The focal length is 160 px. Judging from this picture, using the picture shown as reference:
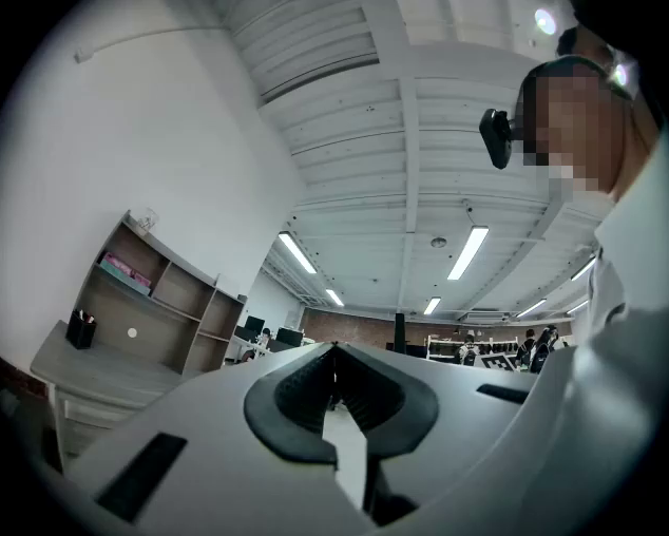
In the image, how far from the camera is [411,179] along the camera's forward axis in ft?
4.540

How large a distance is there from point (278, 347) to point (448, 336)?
16.621ft

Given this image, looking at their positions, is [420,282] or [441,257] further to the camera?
[420,282]

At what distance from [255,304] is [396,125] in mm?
4877

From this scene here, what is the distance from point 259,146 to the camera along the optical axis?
43.33 inches

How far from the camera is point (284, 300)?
203.29 inches

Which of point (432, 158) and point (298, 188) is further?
point (298, 188)

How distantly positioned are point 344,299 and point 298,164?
13.743 feet

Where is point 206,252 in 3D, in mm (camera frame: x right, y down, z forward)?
(-792, -94, 827)

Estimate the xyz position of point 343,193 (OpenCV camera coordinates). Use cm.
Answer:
(11.4, -94.2, 190.1)

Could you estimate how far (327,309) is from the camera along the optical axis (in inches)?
208.25

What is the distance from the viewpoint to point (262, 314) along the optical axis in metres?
4.496

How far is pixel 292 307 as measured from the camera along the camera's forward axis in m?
5.293

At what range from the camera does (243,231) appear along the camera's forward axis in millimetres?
1089

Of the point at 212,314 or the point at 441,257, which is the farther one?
the point at 441,257

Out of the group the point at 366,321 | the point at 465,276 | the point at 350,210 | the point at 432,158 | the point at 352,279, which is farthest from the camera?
the point at 366,321

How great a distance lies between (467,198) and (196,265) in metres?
2.640

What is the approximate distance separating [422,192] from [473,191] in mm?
614

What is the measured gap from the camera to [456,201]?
5.141 ft

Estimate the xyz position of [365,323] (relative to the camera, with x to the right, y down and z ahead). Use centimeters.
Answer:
(102.8, 183.5, 506.1)

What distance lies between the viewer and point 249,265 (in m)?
1.166

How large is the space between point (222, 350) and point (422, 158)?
7.710ft

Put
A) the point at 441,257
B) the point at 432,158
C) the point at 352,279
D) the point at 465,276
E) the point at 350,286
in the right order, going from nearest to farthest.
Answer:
the point at 432,158
the point at 441,257
the point at 465,276
the point at 352,279
the point at 350,286
